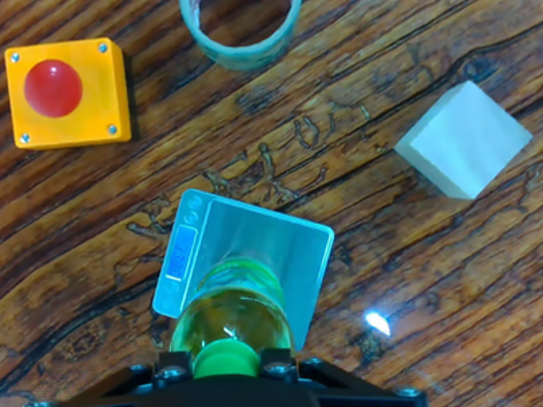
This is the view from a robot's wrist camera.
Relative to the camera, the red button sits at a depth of 41.8 cm.
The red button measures 3.8 cm across.
